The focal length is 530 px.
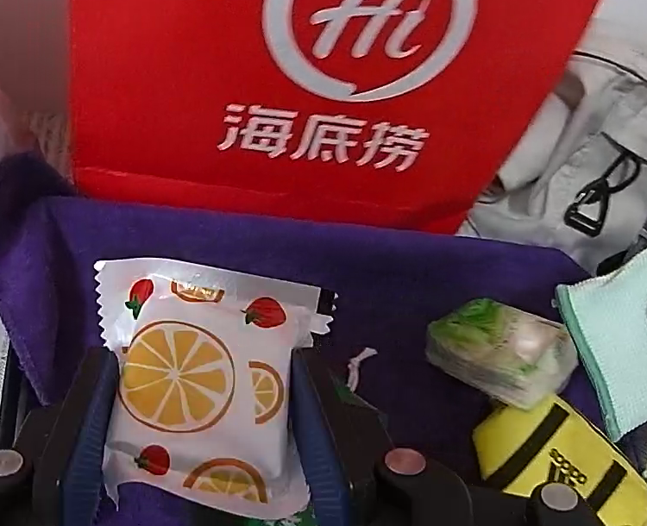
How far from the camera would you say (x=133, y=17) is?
0.17 meters

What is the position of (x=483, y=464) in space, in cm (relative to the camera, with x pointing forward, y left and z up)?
(24.3, -8.3, -9.8)

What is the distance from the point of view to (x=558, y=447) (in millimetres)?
242

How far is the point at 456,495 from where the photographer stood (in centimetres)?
7.3

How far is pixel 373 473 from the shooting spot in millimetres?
79

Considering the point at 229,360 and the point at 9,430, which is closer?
the point at 229,360

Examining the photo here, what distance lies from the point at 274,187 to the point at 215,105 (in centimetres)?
5.8

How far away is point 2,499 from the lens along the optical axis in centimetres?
6.1

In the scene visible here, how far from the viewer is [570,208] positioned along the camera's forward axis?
32.4cm

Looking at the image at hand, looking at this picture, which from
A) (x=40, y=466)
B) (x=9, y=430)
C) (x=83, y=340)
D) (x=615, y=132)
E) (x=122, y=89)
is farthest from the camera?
(x=615, y=132)

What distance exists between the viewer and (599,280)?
200 mm

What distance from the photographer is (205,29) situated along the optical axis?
0.18 meters

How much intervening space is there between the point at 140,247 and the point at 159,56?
9.8 centimetres

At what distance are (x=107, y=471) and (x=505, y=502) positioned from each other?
78 mm

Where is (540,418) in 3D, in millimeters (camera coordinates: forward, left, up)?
(249, -114, -79)

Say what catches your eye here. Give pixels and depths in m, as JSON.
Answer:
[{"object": "purple towel", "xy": [427, 283], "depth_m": 0.311}, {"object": "yellow pouch", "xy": [561, 460], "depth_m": 0.238}, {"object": "green-white tissue pack", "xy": [499, 348], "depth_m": 0.262}]

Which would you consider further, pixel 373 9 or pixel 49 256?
pixel 49 256

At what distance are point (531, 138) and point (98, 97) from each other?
252 millimetres
